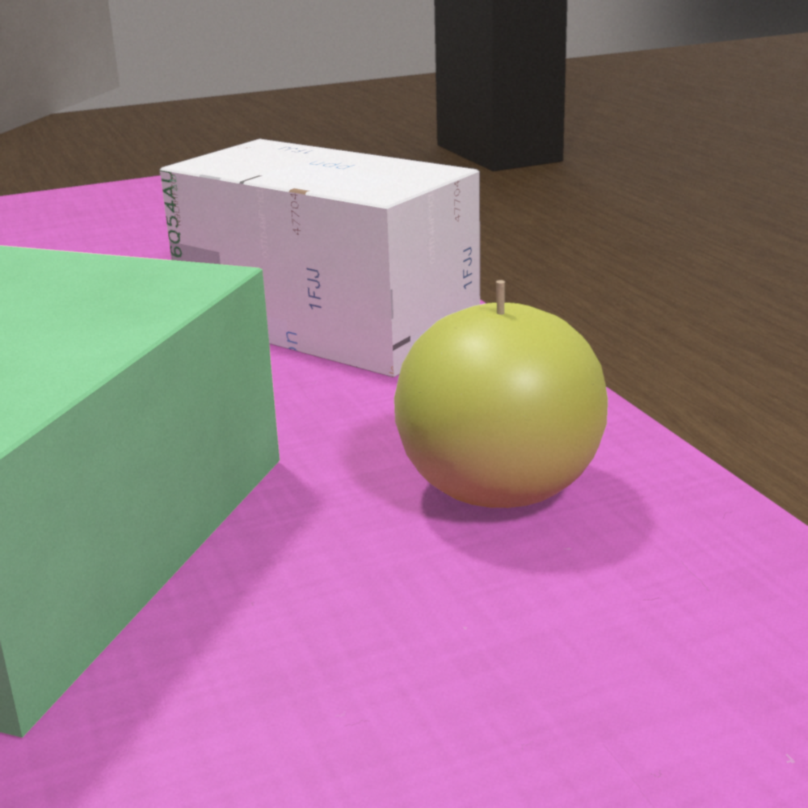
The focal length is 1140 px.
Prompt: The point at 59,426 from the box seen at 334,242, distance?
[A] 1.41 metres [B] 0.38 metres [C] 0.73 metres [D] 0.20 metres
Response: [D]

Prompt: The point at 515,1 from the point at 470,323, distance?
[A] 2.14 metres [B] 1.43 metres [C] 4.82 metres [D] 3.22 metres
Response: [D]

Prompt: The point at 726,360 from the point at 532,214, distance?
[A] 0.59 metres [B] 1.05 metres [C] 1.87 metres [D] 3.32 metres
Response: [B]

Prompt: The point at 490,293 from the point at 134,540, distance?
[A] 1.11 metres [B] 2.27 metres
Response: [B]

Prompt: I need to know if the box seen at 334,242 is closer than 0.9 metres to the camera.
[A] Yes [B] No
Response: [A]

